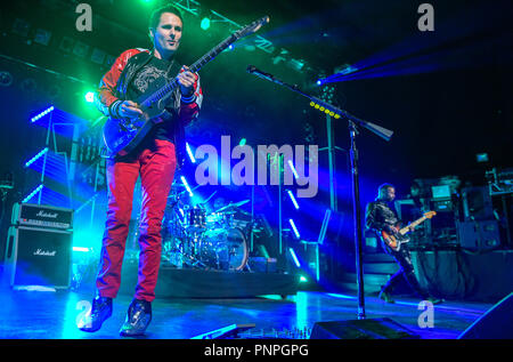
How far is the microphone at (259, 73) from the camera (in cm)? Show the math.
Edge pixels: (246, 67), (273, 79)
Actual size across the view ≈ 22.8 cm
Size in pixels = √((273 − 246)² + (79 − 67)²) = 30 px
Focal length ≈ 350 px
Distance from the camera = focal length × actual size / size in pixels = 350 × 22.8 / 30 = 266.0 cm
